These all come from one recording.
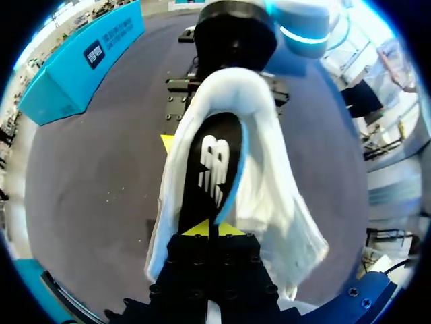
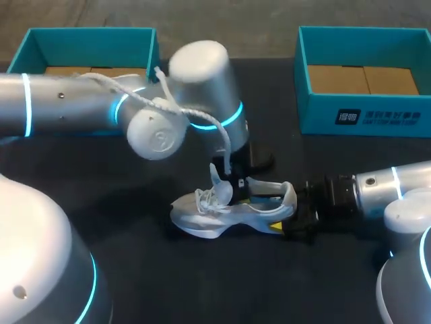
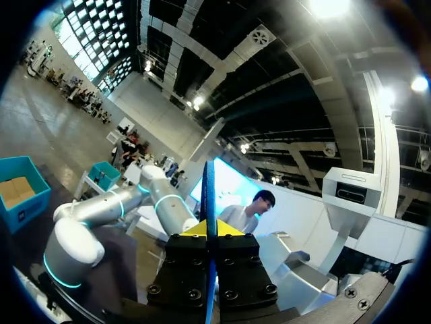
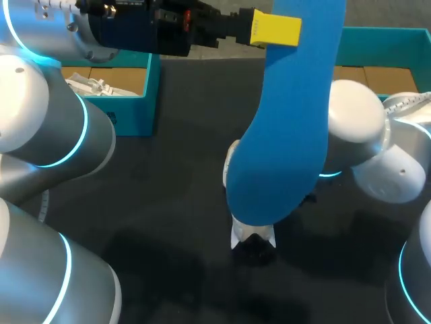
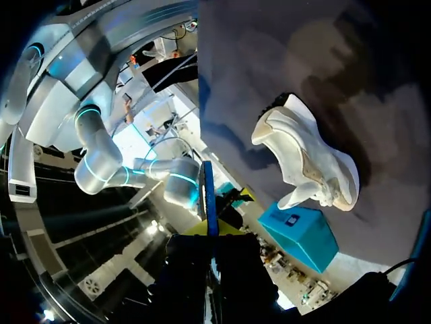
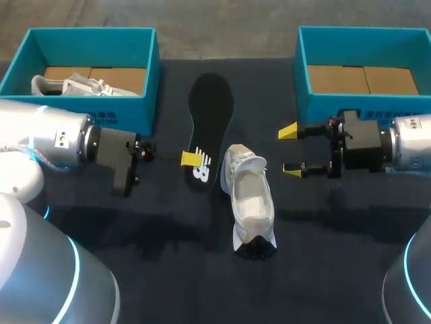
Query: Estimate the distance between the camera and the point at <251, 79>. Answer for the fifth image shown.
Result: Estimated at 27.8 cm.
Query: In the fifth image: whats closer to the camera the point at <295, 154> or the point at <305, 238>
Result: The point at <295, 154> is nearer.
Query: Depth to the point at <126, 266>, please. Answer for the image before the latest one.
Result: It's 312.1 cm away.
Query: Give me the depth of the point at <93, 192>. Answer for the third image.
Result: The camera is 122.0 cm from the point at <93, 192>.
